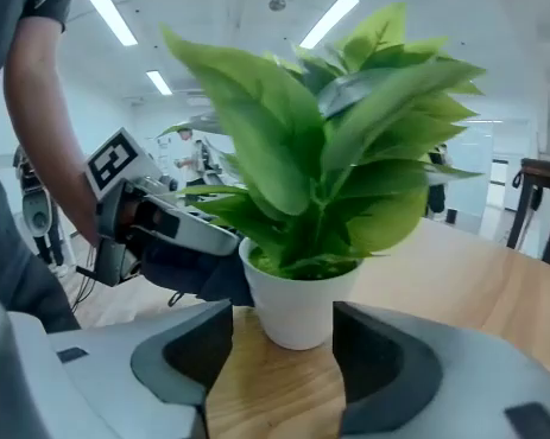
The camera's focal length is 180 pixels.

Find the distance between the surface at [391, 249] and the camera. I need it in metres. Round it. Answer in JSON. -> {"value_m": 0.4}
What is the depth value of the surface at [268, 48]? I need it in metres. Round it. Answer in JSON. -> {"value_m": 3.0}
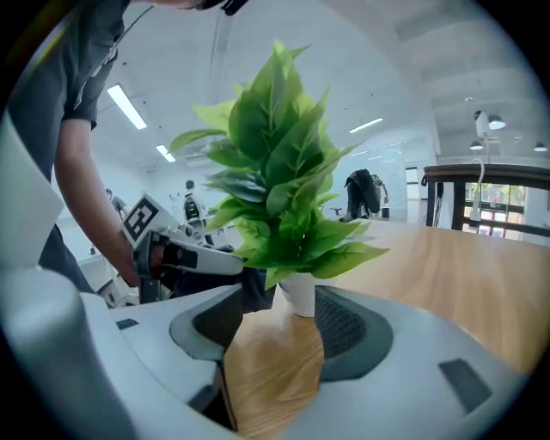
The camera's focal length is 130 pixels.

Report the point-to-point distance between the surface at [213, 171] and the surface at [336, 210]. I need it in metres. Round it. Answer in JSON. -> {"value_m": 4.6}
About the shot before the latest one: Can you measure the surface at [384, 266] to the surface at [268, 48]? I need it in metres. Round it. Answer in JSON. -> {"value_m": 4.7}
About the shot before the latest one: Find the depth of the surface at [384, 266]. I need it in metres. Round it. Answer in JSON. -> {"value_m": 0.3}
